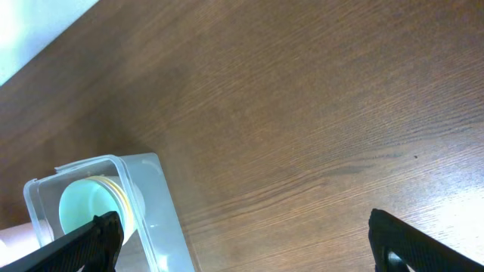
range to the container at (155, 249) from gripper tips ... 27.1 centimeters
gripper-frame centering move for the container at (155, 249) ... left 11.0 centimeters and down 19.5 centimeters
